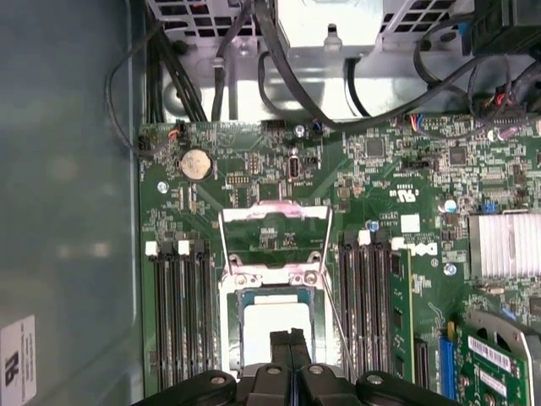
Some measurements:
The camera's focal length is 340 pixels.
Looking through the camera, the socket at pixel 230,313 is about 22 centimetres away.
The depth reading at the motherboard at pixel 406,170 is 23 centimetres.
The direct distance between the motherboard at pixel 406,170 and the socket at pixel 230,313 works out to 15 centimetres.
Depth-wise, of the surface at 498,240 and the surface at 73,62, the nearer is the surface at 73,62.
